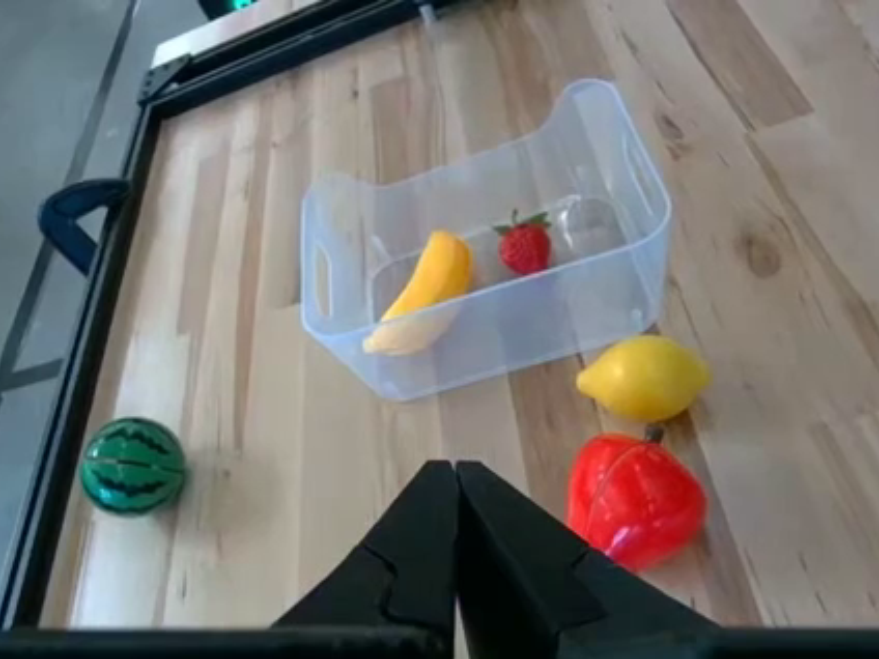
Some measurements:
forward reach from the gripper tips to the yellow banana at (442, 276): 31.1 centimeters
